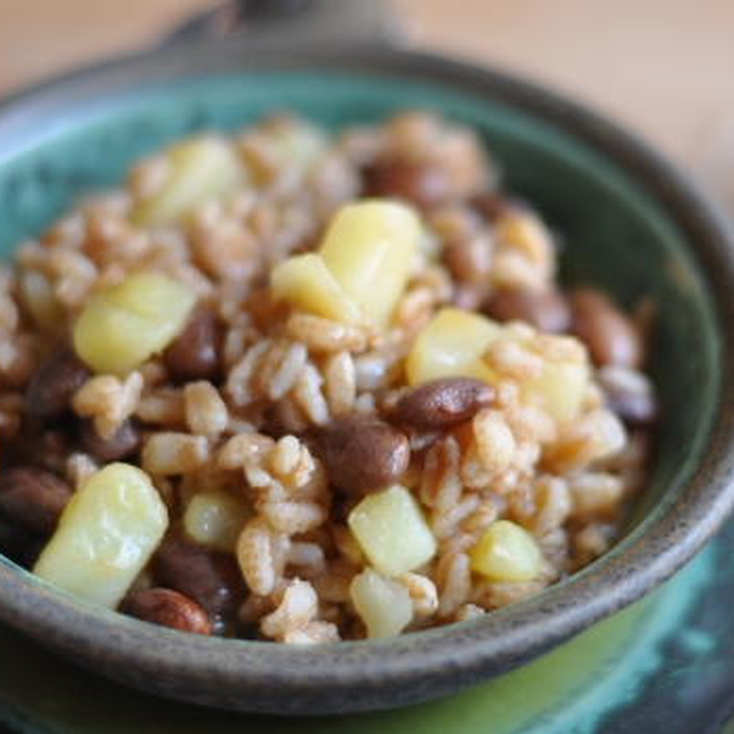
The breadth of the diced potato located at x=105, y=535 is about 13 mm.
The estimated depth of the diced potato located at x=105, y=535 from the camera is 248 mm.
